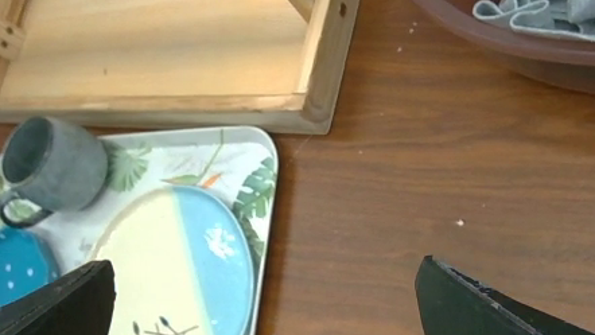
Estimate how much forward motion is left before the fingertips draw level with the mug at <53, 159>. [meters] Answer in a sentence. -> The forward offset of the mug at <53, 159> from the gripper's fingertips along the approach axis is 0.29m.
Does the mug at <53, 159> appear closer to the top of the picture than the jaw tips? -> Yes.
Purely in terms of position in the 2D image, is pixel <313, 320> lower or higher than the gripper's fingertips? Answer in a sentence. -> In the 2D image, pixel <313, 320> appears lower than the gripper's fingertips.
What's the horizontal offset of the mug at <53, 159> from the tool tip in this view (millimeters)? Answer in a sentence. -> Measured sideways from the fingers, the position of the mug at <53, 159> is 215mm to the left.
